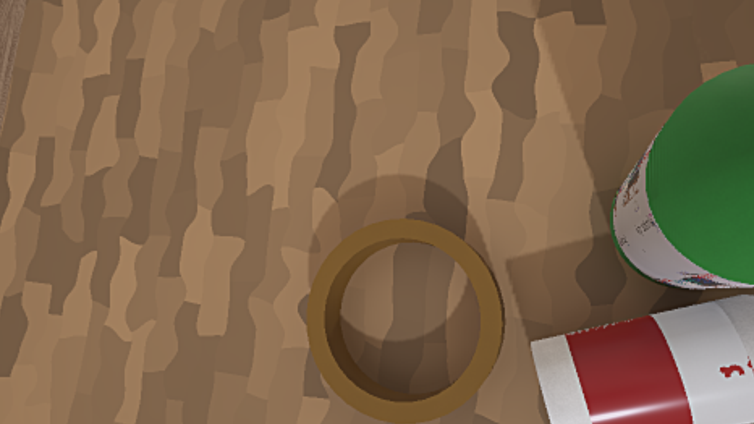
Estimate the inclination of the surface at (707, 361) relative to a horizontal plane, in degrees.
12°
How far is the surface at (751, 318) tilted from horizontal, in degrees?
43°
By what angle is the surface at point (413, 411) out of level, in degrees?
0°
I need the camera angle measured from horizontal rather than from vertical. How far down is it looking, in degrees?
72°
